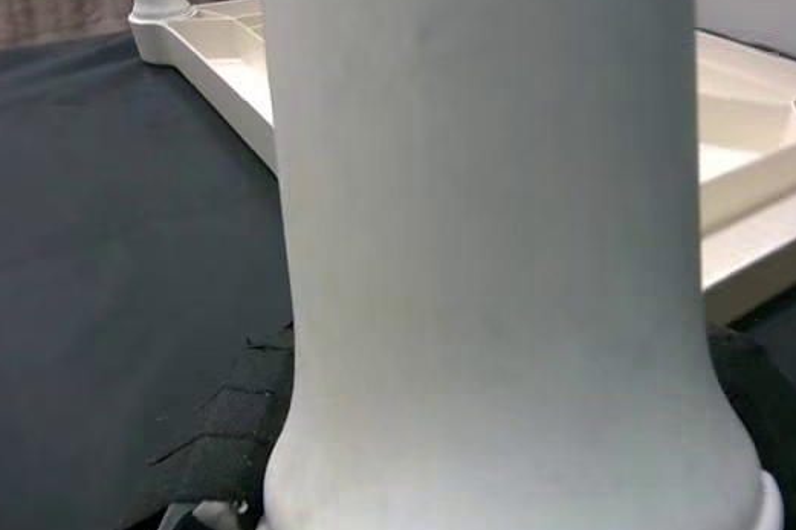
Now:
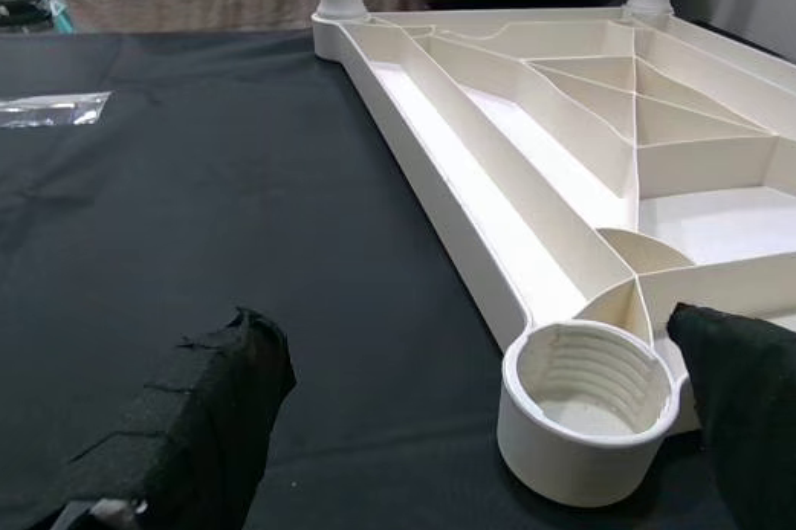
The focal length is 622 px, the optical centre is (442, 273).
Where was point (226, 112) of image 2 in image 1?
[56, 143]
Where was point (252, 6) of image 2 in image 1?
[46, 10]
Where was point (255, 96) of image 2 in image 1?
[86, 119]
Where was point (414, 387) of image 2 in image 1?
hidden
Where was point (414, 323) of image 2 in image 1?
hidden
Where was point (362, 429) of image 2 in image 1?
hidden
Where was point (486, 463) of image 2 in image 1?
hidden
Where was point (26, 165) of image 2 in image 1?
out of view
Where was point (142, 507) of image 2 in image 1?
on the gripper
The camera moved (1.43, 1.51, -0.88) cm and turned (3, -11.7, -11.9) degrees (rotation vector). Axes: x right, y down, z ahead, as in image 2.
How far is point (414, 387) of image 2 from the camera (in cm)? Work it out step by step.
In image 1: hidden, so can't triangulate
Estimated depth ~ 23.4 cm
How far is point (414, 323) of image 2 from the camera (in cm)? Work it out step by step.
In image 1: hidden, so can't triangulate
Estimated depth ~ 26.5 cm
